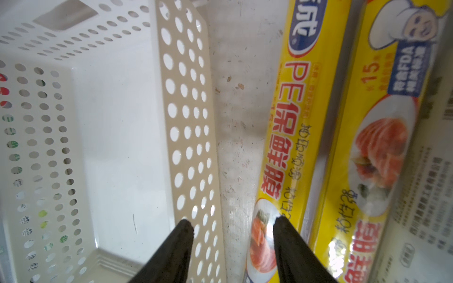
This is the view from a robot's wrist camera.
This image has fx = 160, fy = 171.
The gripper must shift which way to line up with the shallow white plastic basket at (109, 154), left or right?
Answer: Left, no doubt.
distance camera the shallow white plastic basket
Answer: I'd estimate 22.6 cm.
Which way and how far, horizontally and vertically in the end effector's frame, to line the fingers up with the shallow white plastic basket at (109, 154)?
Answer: Move the gripper 17.3 cm left and 3.2 cm down.
